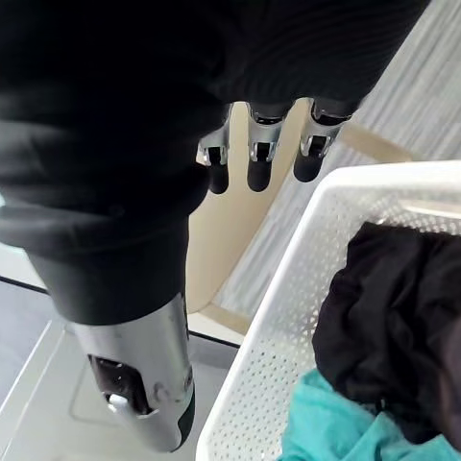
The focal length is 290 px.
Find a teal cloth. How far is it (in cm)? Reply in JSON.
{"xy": [329, 427], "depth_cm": 27.9}
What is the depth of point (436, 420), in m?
0.22
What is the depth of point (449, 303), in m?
0.20
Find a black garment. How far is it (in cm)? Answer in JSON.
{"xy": [425, 333], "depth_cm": 21.2}
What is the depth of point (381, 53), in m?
0.07
